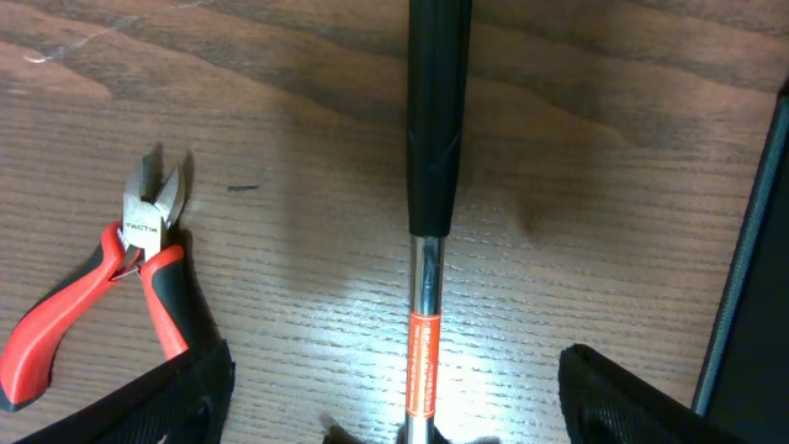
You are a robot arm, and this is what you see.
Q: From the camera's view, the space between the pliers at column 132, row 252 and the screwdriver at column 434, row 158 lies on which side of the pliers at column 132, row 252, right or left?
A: right
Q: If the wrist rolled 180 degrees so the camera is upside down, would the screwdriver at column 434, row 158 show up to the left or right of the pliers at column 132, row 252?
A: left
